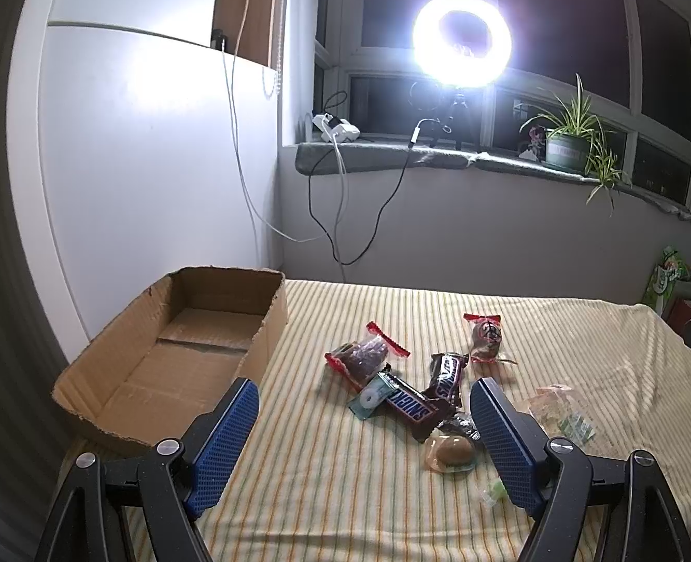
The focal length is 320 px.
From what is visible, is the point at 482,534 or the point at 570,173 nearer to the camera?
the point at 482,534

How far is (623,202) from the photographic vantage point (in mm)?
615

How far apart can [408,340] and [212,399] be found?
0.225 metres

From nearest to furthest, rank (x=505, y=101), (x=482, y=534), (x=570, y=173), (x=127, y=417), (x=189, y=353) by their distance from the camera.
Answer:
1. (x=482, y=534)
2. (x=127, y=417)
3. (x=189, y=353)
4. (x=570, y=173)
5. (x=505, y=101)

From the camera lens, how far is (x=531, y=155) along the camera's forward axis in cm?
113.5

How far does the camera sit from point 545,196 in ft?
2.187

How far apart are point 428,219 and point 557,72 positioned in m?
1.222

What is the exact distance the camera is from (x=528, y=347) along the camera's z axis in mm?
342

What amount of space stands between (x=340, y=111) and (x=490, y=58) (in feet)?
2.672

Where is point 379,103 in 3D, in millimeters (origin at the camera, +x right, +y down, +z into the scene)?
(149, -839, 1325)

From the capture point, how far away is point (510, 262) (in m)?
0.753

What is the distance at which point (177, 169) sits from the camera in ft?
1.244

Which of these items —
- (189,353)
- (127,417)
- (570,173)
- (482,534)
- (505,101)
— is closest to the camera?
(482,534)

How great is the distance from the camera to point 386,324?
0.390 m

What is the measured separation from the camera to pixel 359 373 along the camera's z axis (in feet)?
0.933

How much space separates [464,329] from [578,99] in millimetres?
756

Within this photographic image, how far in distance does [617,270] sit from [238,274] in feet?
3.280

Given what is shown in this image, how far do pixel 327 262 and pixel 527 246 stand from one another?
0.530m

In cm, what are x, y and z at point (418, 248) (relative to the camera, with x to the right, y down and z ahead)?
(18.3, -8.2, 78.3)

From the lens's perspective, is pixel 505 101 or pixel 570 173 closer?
pixel 570 173

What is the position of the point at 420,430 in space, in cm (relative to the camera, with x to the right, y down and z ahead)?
(6.0, 12.3, 23.5)

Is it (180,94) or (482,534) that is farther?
(180,94)

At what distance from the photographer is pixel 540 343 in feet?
1.134
